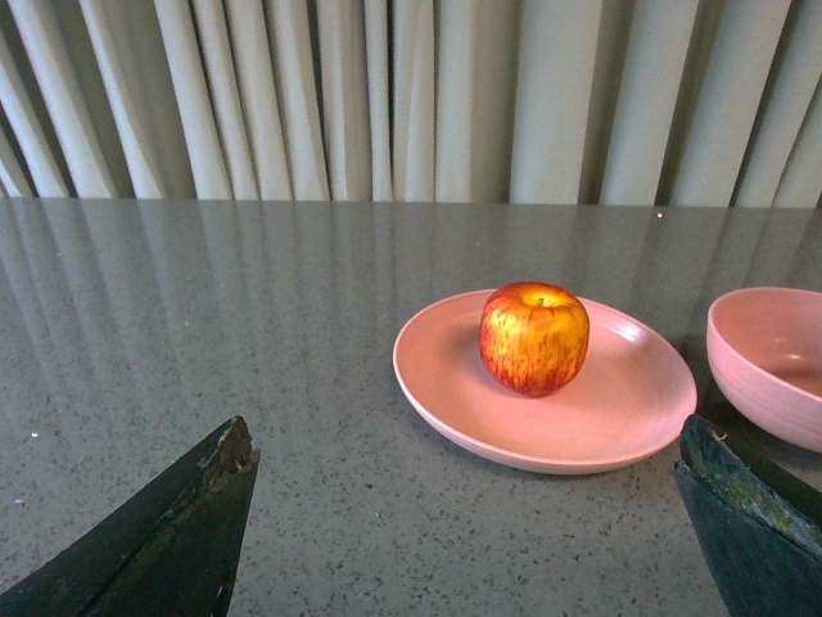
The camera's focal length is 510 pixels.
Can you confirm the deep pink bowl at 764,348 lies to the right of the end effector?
yes
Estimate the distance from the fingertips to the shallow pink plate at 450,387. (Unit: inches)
about 9.7 inches
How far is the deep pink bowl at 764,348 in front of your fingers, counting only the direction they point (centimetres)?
about 22.3 centimetres
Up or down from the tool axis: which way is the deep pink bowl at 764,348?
down
